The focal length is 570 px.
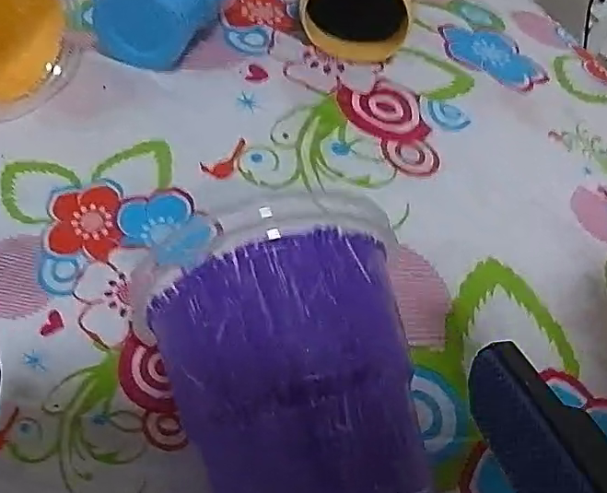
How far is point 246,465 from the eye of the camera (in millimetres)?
121

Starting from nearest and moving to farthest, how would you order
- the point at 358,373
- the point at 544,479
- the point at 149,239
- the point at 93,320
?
the point at 544,479
the point at 358,373
the point at 93,320
the point at 149,239

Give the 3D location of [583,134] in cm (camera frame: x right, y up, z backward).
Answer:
(17.8, 6.4, -32.1)

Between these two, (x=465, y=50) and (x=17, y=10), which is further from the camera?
(x=465, y=50)

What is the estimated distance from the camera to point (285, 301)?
12.4 cm

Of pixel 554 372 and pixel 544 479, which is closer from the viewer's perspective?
pixel 544 479

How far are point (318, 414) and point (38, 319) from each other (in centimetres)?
11.2

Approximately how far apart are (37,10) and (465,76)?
25.7 cm

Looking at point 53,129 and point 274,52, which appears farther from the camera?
point 274,52

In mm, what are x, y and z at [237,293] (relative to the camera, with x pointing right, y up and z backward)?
(-15, -11, -125)

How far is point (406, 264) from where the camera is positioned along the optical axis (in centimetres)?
22.8

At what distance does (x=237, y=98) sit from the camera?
28.1 centimetres

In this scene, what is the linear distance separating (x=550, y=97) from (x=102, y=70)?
0.28m

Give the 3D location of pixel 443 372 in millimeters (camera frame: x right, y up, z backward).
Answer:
(51, -46, -197)

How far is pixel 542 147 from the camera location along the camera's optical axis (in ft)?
0.99

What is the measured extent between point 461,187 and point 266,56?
13.5cm

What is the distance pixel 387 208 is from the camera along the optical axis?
0.25 metres

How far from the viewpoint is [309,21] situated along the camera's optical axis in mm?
323

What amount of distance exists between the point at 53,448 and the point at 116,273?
7.0 cm

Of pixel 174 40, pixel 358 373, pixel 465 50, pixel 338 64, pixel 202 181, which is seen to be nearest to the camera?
pixel 358 373

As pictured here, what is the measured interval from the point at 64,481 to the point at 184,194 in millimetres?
126

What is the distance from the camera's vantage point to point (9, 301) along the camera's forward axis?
0.18m

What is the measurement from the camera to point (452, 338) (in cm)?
20.7
